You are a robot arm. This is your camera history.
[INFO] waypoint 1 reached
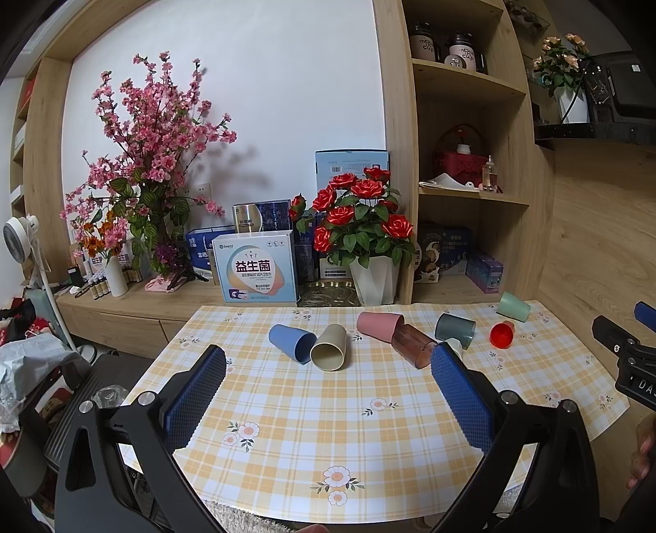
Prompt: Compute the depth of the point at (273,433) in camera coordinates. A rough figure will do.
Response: About 368 mm from the camera.

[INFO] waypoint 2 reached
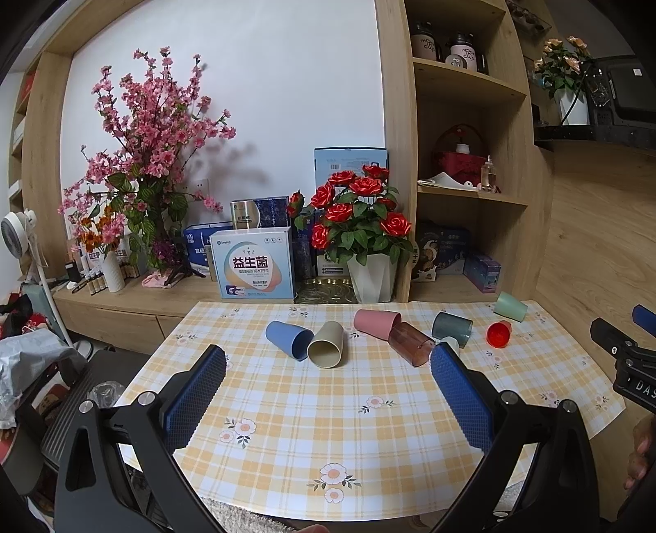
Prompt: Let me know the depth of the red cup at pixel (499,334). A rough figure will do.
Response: Roughly 538 mm from the viewpoint.

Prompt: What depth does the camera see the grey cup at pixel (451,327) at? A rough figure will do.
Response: 550 mm.

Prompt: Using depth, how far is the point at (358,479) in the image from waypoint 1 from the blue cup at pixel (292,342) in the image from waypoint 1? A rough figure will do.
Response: Approximately 315 mm.

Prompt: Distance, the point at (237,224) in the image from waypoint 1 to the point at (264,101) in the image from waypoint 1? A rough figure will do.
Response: Estimated: 553 mm.

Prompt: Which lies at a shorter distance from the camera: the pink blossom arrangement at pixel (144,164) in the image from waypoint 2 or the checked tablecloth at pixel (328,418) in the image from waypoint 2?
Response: The checked tablecloth, by the look of it.

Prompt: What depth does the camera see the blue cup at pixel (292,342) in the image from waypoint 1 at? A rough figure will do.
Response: Roughly 525 mm from the viewpoint.

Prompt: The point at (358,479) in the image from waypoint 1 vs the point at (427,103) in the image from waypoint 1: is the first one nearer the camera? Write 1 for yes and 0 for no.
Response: 1

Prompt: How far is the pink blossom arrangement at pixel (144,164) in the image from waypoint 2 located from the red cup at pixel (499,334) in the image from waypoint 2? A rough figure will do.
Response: About 1338 mm apart.

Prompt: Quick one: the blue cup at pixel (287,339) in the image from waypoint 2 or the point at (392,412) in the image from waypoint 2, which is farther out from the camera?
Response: The blue cup at pixel (287,339) in the image from waypoint 2 is deeper.

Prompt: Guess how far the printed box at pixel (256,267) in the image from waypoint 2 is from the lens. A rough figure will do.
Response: Its depth is about 835 mm.

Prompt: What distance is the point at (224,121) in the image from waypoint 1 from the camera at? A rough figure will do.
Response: I'd say 778 mm.

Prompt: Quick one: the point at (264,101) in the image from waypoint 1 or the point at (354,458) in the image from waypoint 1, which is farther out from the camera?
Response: The more distant is the point at (264,101) in the image from waypoint 1.

